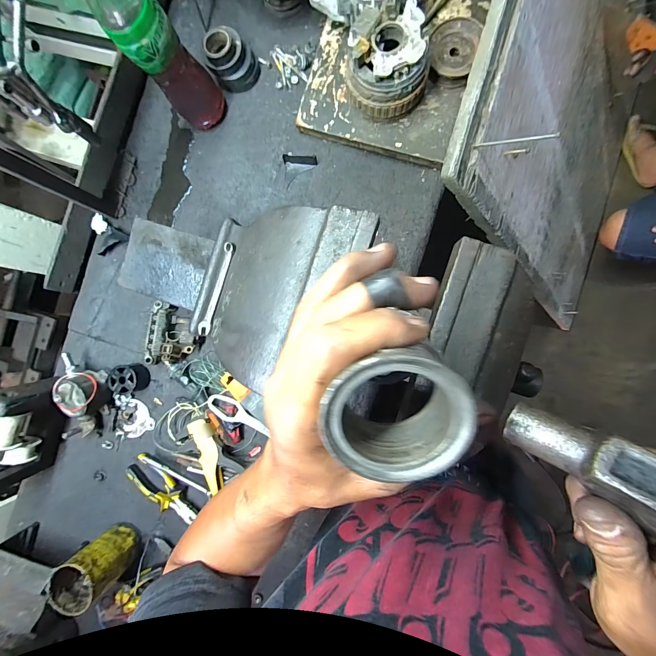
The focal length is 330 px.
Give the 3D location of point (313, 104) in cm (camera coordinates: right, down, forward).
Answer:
(-2.5, -37.9, 55.2)

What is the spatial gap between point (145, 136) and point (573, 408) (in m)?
1.65

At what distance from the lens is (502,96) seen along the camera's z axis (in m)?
0.47

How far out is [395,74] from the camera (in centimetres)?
45.4

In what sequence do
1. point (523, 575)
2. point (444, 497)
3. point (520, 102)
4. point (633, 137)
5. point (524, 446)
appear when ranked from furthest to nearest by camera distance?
point (633, 137)
point (520, 102)
point (444, 497)
point (523, 575)
point (524, 446)

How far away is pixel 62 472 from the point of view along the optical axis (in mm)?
627

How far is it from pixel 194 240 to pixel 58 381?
14.74 inches

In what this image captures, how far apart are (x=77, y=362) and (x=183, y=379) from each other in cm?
21.5

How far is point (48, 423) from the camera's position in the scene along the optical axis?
1.928 ft

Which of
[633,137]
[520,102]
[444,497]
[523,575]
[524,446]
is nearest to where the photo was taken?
[524,446]

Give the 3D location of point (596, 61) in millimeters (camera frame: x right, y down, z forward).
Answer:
(636, -630, 769)

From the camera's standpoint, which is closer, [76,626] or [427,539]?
[427,539]

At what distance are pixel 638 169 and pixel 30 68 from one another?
2282 millimetres

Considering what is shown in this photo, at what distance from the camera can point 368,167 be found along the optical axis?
0.57m

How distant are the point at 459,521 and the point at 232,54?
0.75m

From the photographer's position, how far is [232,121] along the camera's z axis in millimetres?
601

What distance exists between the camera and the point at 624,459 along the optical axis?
15.4 cm

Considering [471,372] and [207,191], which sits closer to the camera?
[471,372]

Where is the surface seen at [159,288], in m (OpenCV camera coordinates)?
(-0.228, -0.053, 0.440)

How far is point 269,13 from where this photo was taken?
58.4 centimetres

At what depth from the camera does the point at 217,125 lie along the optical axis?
1.986 feet

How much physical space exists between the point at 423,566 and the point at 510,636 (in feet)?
0.21

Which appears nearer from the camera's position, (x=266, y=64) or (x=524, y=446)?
(x=524, y=446)
